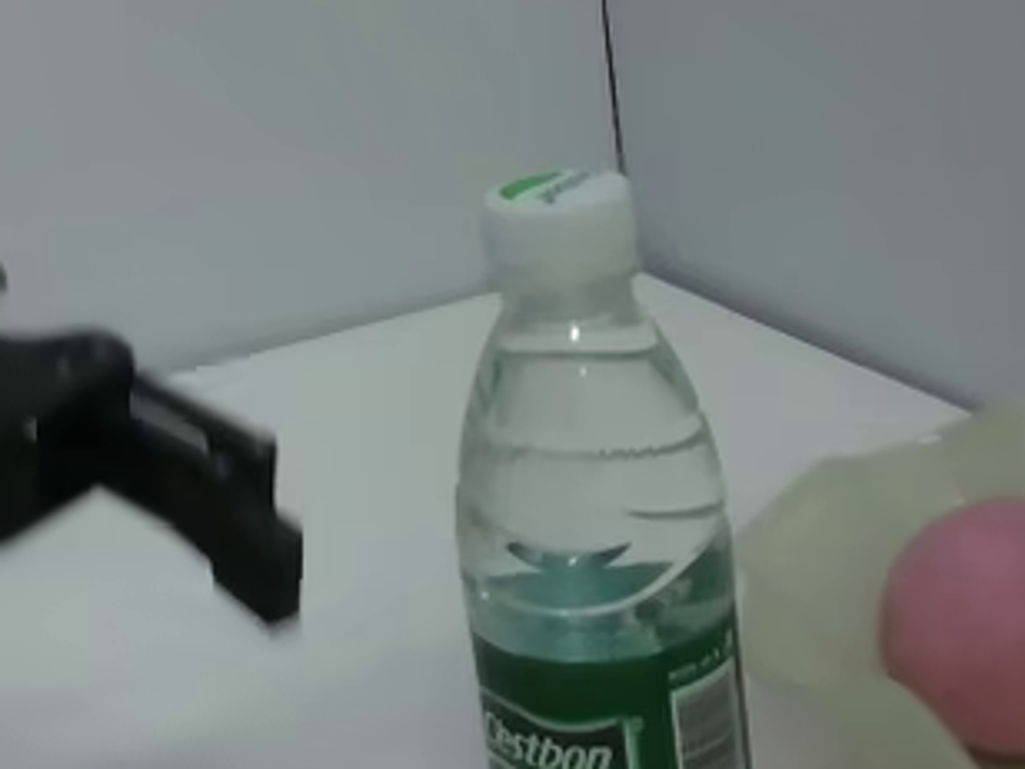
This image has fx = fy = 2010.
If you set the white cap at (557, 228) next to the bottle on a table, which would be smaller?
the white cap

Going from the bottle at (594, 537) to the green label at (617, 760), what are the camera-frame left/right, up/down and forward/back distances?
right: 0.6 cm, down: 4.9 cm and forward: 1.2 cm

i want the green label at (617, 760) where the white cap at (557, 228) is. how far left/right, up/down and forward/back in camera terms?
left: 1.5 cm, up: 11.3 cm and back: 2.4 cm

